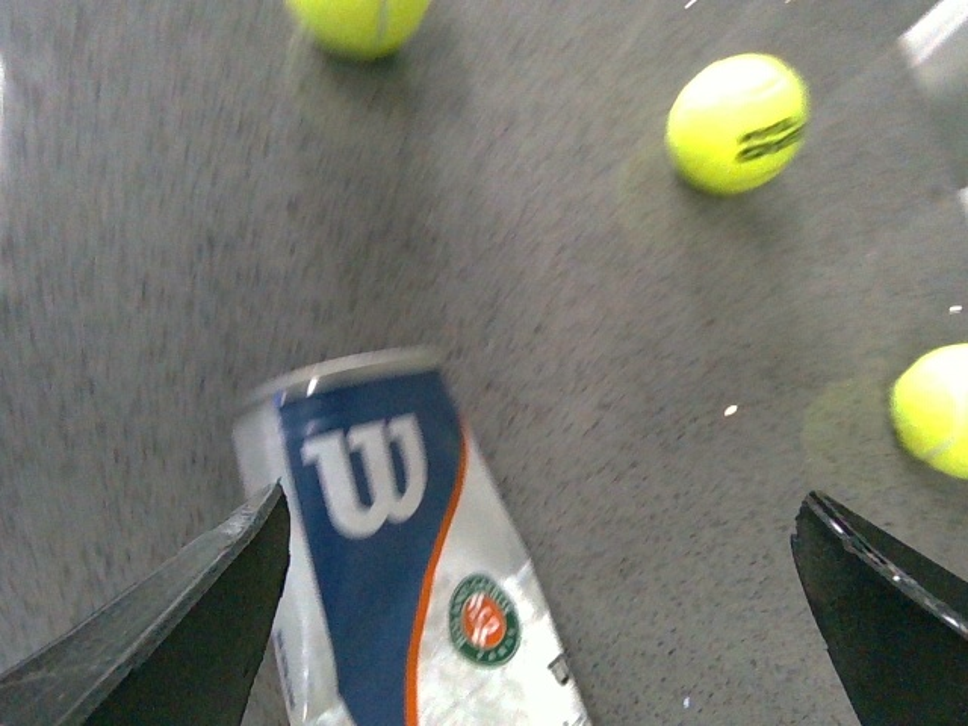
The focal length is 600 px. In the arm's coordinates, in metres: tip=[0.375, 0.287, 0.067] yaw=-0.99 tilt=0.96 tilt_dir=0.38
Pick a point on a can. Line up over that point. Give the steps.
Can: at (415, 619)
Going straight down, the gripper lands at: (424, 560)
Offset right in the image ≈ -0.002 m
Offset up in the image ≈ -0.017 m
Image right, in the arm's axes = (cos(yaw), sin(yaw)) = (cos(-0.99), sin(-0.99)) = (0.549, -0.836)
Image up, in the arm's axes = (-sin(yaw), cos(yaw)) = (0.836, 0.549)
Move = offset right × image right + offset up × image up = -0.002 × (0.549, -0.836) + (-0.017) × (0.836, 0.549) = (-0.015, -0.008) m
Target = tip + move = (0.375, 0.287) + (-0.015, -0.008) = (0.360, 0.279) m
Length of the move = √((-0.015)² + (-0.008)²) = 0.017 m
Lined up to begin with (within 0.02 m)? 0.017 < 0.02, so yes
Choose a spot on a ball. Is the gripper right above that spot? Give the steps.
Ball: at (737, 117)
Going straight down, the gripper lands at: (424, 560)
Offset right in the image ≈ 0.142 m
Offset up in the image ≈ 0.213 m
Image right, in the arm's axes = (cos(yaw), sin(yaw)) = (cos(-0.99), sin(-0.99)) = (0.549, -0.836)
Image up, in the arm's axes = (-sin(yaw), cos(yaw)) = (0.836, 0.549)
Move = offset right × image right + offset up × image up = 0.142 × (0.549, -0.836) + 0.213 × (0.836, 0.549) = (0.256, -0.002) m
Target = tip + move = (0.375, 0.287) + (0.256, -0.002) = (0.631, 0.285) m
Length of the move = √(0.256² + (-0.002)²) = 0.256 m
Lined up (within 0.02 m)? 0.256 ≥ 0.02, so no
